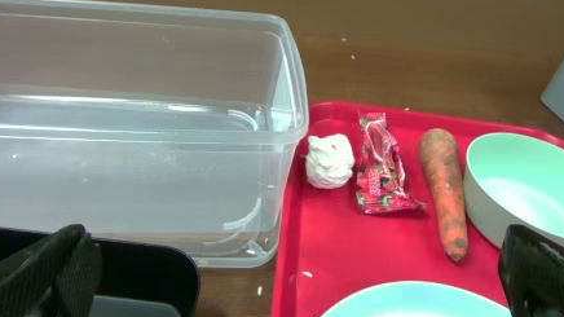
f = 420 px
alignment offset from the gripper axis to the pale blue plate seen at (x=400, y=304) (meters; positive means right and down)	+0.062, +0.152
the pale blue plate ahead of fingertips along the gripper's axis (meters)	0.102
